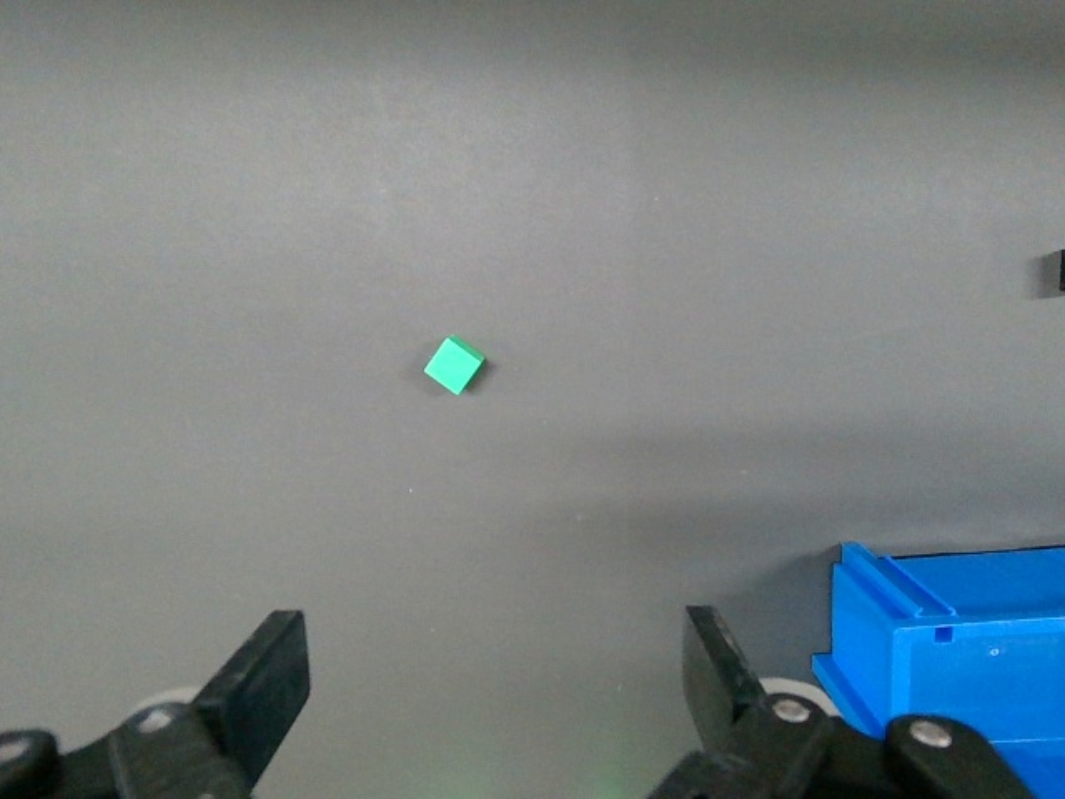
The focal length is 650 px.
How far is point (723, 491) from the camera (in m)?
0.592
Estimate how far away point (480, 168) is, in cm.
54.2
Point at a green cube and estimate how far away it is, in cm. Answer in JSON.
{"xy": [456, 362], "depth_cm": 54.5}
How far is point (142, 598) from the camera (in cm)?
62.0
